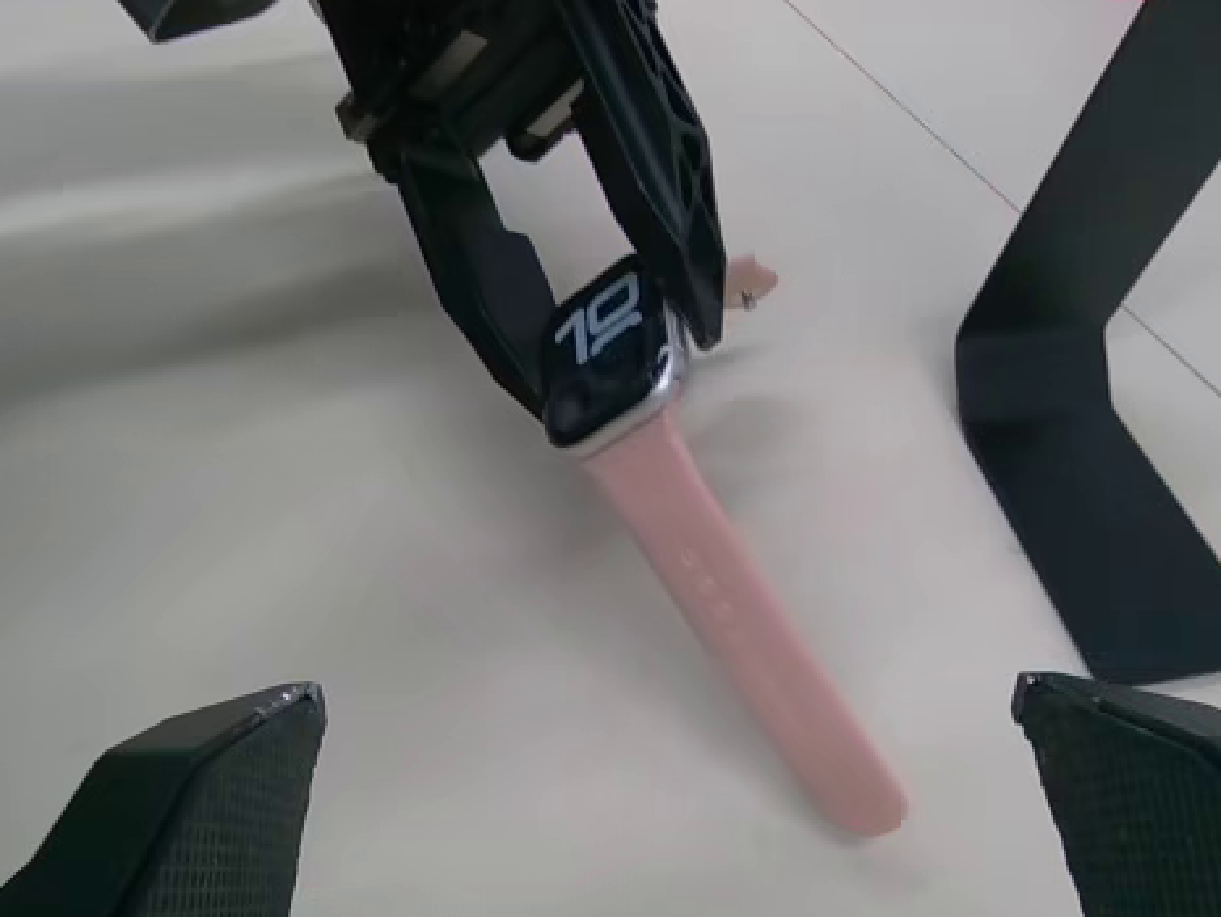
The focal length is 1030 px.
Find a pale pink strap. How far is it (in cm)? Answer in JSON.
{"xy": [645, 472], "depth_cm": 19.4}
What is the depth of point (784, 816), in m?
0.223
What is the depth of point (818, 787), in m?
0.222
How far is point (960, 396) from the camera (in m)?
0.307
